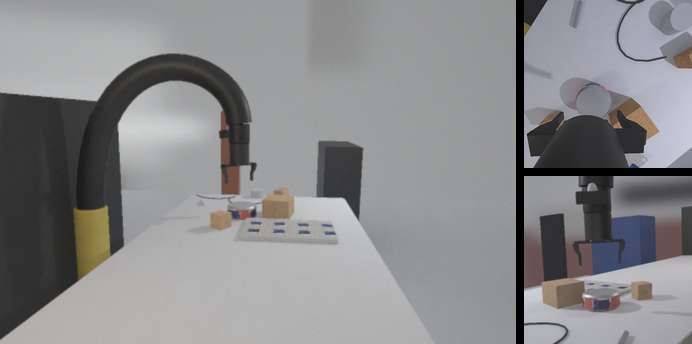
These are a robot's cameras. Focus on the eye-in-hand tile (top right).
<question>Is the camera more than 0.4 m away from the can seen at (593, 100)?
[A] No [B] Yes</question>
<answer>A</answer>
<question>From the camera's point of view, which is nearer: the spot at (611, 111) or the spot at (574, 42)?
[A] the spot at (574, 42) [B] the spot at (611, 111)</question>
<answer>A</answer>
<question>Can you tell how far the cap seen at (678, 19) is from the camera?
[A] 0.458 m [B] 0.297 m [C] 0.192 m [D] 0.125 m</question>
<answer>C</answer>
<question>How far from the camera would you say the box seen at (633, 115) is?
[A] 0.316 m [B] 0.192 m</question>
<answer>B</answer>
